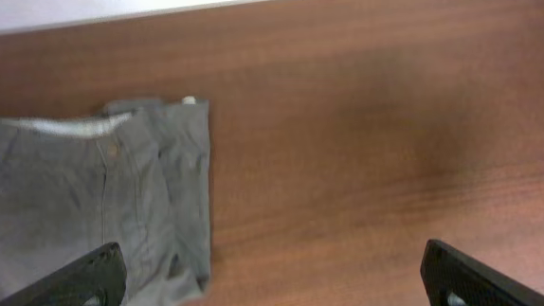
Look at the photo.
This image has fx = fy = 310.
How much further away from here is pixel [356, 75] than pixel [458, 244]?
[a] 1.8 inches
[b] 2.8 inches
[c] 4.2 inches
c
Of pixel [24, 97] and pixel [130, 282], which is a longer way from the camera?
[a] pixel [130, 282]
[b] pixel [24, 97]
b
Could you estimate how far pixel [482, 22] is from the camera?
[a] 43.7 inches
[b] 20.7 inches
b
Pixel [482, 22] is how far from pixel [356, 75]?
[a] 3.2 inches
[b] 10.6 inches
[c] 5.8 inches
b
